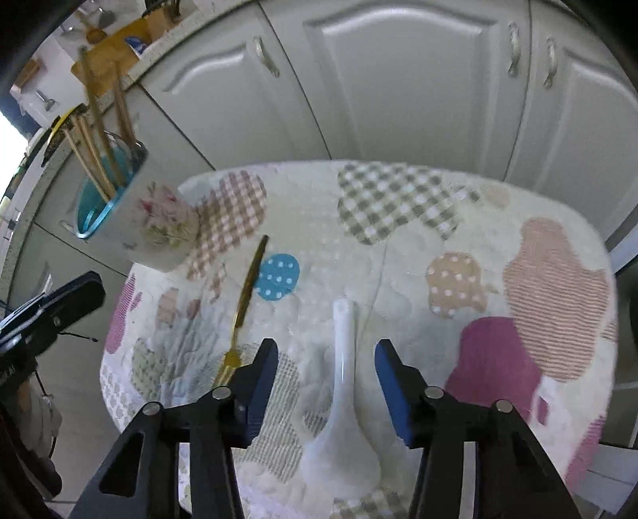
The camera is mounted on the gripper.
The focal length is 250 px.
The front-to-back separation from the spot at [409, 242] back to the spot at [178, 321] is 4.6 centimetres.
Checking the spot at [377, 212] against the spot at [506, 363], the one with less depth is the spot at [506, 363].
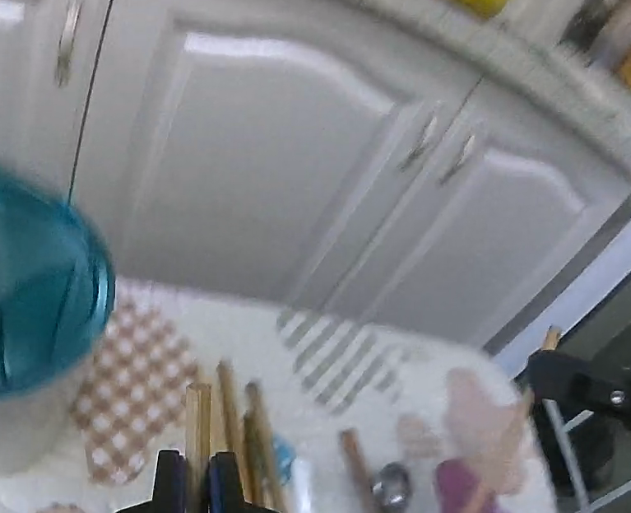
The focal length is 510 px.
Checking the spot at [519, 91] against the spot at [183, 254], the one with less depth is the spot at [519, 91].
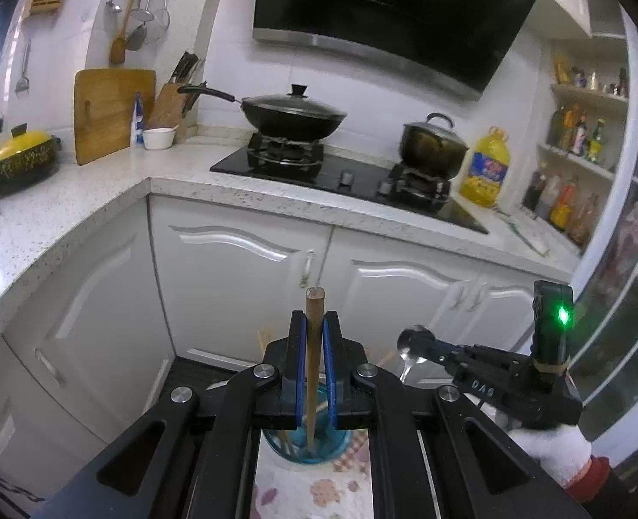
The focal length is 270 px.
Checking the spot at [124, 151] against the spot at [494, 191], the one with less depth is the spot at [124, 151].
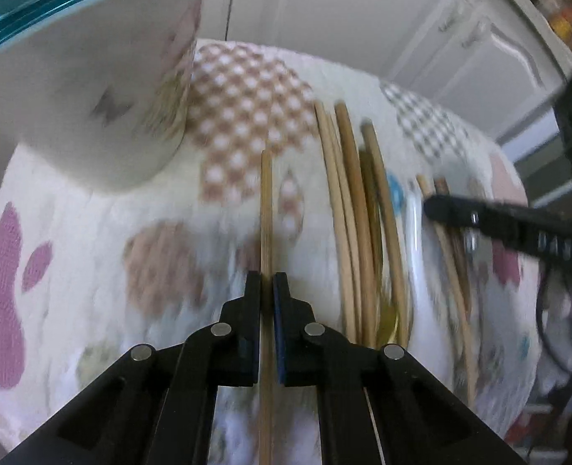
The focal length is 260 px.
Checking the spot at [112, 201] against the spot at [341, 95], the one with less depth is the spot at [112, 201].
